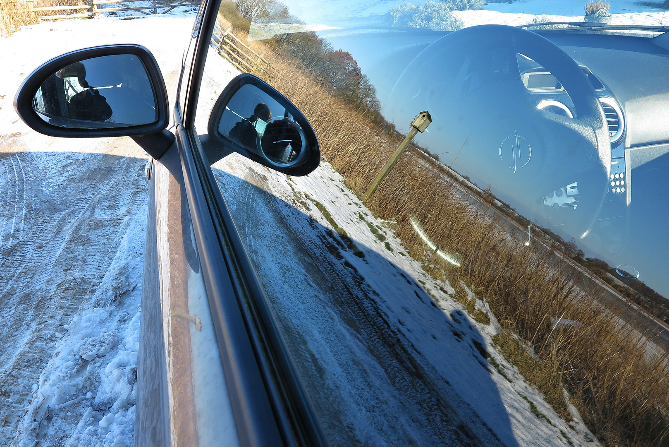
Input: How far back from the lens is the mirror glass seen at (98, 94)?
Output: The depth is 65cm.
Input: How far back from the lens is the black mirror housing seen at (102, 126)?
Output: The depth is 66cm.
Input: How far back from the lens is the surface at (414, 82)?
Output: The depth is 41cm.
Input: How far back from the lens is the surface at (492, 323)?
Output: The depth is 33cm.
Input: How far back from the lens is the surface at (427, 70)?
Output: The depth is 41cm.
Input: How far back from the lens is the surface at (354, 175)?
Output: The depth is 46cm.
